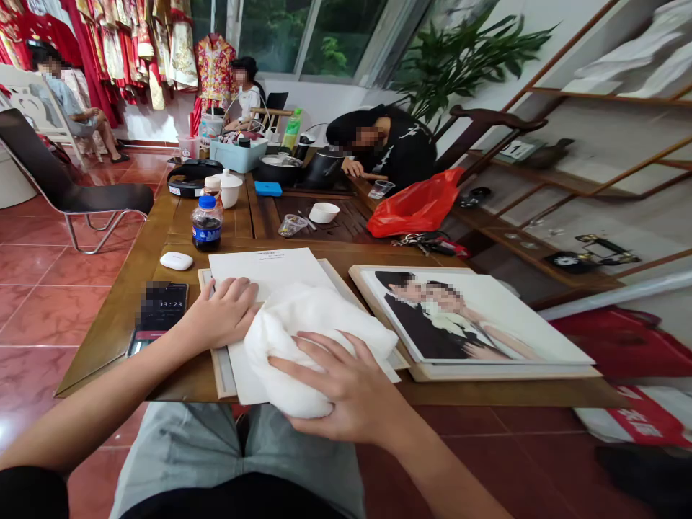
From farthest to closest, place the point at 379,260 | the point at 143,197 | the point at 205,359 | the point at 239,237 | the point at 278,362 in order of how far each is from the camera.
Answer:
the point at 143,197, the point at 379,260, the point at 239,237, the point at 205,359, the point at 278,362

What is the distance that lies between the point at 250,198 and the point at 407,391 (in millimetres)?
689

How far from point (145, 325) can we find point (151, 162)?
13.059ft

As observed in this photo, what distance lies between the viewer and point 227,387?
0.804 ft

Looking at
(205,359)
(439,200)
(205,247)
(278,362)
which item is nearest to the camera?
(278,362)

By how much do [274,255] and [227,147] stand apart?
691mm

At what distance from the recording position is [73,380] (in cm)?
16.7

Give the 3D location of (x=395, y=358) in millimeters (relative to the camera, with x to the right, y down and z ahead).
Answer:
(61, 183, 390)

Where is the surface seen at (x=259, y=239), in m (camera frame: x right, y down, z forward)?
(-0.191, -0.066, 0.551)

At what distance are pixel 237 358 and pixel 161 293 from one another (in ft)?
0.652

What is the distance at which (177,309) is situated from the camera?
0.301 metres

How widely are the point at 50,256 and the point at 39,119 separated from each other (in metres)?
1.706

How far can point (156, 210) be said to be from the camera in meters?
0.478

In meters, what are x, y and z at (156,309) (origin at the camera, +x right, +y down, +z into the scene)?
(-0.278, 0.108, 0.283)

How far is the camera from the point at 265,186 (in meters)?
0.828

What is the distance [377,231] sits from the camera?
0.818 m

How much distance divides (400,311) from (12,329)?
153.7cm

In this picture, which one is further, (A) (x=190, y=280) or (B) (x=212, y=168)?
(B) (x=212, y=168)

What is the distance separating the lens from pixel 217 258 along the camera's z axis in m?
0.375

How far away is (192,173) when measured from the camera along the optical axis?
0.690 metres

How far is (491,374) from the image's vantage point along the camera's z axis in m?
0.457

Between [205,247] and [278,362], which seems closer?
[278,362]
